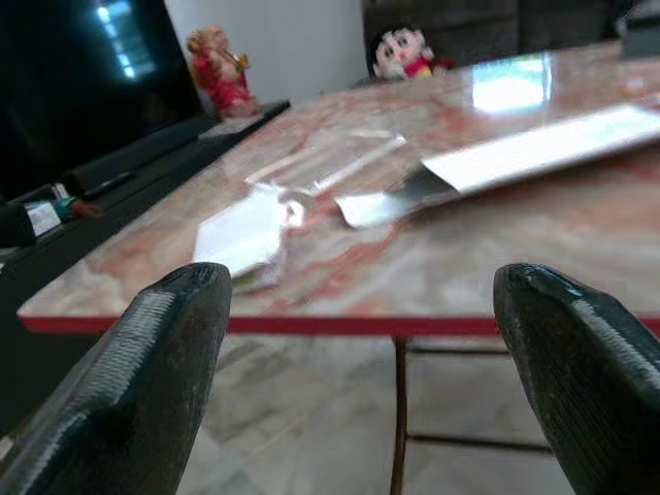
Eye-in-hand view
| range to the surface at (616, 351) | 6.2 cm |
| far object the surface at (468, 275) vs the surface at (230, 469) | the surface at (230, 469) |
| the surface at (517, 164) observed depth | 32.7 cm |
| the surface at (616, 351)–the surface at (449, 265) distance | 22.2 cm |
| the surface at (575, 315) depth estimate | 7.0 cm |
